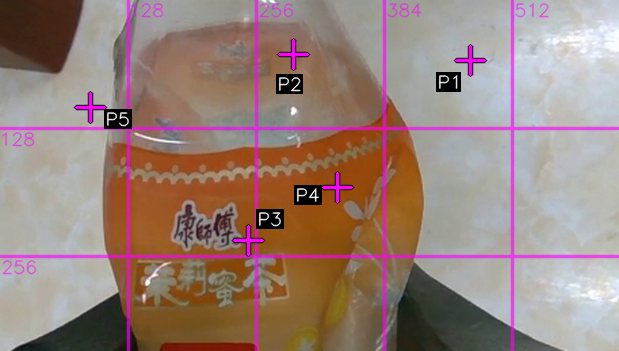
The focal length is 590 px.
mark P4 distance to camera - 9cm
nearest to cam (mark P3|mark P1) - mark P3
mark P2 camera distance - 9cm
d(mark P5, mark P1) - 25cm
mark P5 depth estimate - 40cm
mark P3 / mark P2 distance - 3cm
